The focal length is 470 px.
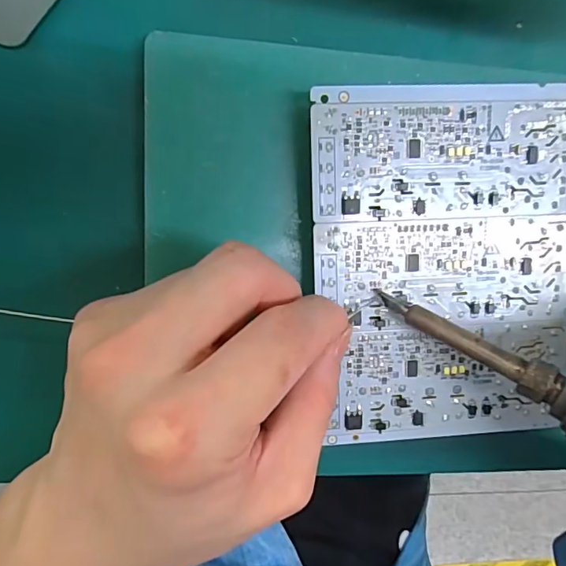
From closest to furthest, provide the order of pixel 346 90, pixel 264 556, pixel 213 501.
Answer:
pixel 213 501
pixel 346 90
pixel 264 556

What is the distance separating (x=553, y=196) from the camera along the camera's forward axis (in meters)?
0.178

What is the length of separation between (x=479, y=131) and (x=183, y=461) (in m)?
0.152

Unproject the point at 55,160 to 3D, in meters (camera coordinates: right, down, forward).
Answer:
(-0.089, -0.048, 0.184)

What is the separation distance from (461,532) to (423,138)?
1.153m

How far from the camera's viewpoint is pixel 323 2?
182mm

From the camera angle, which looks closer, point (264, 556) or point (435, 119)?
point (435, 119)

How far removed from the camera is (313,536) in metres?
0.352

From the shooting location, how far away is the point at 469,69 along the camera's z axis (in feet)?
0.626

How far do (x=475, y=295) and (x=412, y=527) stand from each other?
32.1 cm

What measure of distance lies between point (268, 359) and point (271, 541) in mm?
278

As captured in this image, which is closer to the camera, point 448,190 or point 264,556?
point 448,190

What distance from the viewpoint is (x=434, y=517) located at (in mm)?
1082

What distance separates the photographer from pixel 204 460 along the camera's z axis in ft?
0.363

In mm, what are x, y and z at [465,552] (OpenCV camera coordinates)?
(423, 623, 1068)

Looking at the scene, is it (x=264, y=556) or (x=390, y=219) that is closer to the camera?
(x=390, y=219)

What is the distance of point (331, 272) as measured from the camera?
17.7 cm

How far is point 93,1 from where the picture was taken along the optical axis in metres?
0.166

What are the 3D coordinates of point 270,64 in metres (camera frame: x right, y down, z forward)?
(-0.005, -0.082, 0.175)

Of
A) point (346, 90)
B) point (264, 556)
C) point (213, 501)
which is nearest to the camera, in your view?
point (213, 501)

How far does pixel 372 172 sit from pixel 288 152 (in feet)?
0.111

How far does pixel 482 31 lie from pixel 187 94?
12.3 centimetres

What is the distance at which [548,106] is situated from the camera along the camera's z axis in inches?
6.80
